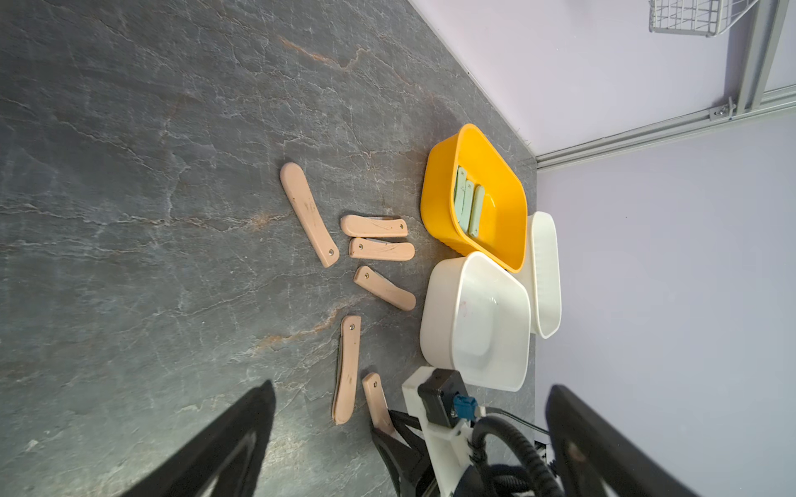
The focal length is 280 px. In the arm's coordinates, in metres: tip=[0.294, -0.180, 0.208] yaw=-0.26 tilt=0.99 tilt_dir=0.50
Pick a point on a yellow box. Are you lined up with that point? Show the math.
Yellow box: at (468, 150)
Going straight down, the gripper lands at: (224, 339)
Offset right in the picture: about 0.305 m
Offset up in the picture: about 0.238 m
Picture right, in the arm's axes = (cos(yaw), sin(yaw)) = (cos(-0.26), sin(-0.26)) = (0.966, -0.257)
Picture up, in the arm's axes = (-sin(yaw), cos(yaw)) = (0.257, 0.966)
Move = offset right * picture right + offset up * picture up = 0.305 * (0.966, -0.257) + 0.238 * (0.257, 0.966) = (0.356, 0.152) m
New position = tip + move = (0.294, -0.180) + (0.356, 0.152) = (0.650, -0.028) m
Distance to move = sqrt(0.356^2 + 0.152^2) = 0.387 m
Lined up (within 0.02 m)? 0.387 >= 0.02, so no
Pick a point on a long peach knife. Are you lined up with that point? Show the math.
Long peach knife: at (291, 174)
Going straight down, the gripper lands at: (224, 339)
Offset right in the picture: about 0.040 m
Offset up in the picture: about 0.135 m
Picture right, in the arm's axes = (cos(yaw), sin(yaw)) = (cos(-0.26), sin(-0.26)) = (0.966, -0.257)
Picture up, in the arm's axes = (-sin(yaw), cos(yaw)) = (0.257, 0.966)
Move = offset right * picture right + offset up * picture up = 0.040 * (0.966, -0.257) + 0.135 * (0.257, 0.966) = (0.073, 0.120) m
New position = tip + move = (0.294, -0.180) + (0.073, 0.120) = (0.367, -0.060) m
Distance to move = sqrt(0.073^2 + 0.120^2) = 0.140 m
Lined up (within 0.02 m)? 0.140 >= 0.02, so no
